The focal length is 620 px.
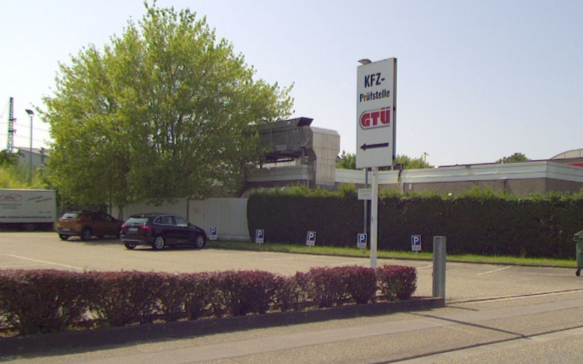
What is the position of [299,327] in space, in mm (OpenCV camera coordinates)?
(103, 1967, 8612)

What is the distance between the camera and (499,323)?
9.71 m

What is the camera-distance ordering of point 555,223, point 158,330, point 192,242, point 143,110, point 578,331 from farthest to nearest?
point 143,110 > point 192,242 > point 555,223 > point 578,331 > point 158,330

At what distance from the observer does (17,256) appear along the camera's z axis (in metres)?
23.0

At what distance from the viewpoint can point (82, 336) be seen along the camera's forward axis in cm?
717

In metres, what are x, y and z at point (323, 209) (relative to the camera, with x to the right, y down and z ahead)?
(1.61, 1.34, 30.92)

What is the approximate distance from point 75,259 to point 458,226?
16068mm

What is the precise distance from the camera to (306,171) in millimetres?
35404

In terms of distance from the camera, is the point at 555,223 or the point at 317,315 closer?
the point at 317,315

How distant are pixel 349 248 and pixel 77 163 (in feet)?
48.8

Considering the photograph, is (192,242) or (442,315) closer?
(442,315)

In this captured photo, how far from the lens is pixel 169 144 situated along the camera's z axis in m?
33.7

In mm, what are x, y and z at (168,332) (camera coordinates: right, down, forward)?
(-1539, 1820, 7816)

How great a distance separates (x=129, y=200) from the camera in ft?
104

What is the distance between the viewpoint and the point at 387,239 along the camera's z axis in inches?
1157

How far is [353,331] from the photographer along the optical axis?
851 centimetres

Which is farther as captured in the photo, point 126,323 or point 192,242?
point 192,242

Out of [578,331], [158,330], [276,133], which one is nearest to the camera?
[158,330]

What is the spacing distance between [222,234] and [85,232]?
7.15 m

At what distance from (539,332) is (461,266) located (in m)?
13.7

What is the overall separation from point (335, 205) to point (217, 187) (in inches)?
374

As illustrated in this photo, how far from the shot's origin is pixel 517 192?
27.3 m

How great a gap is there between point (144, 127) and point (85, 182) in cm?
415
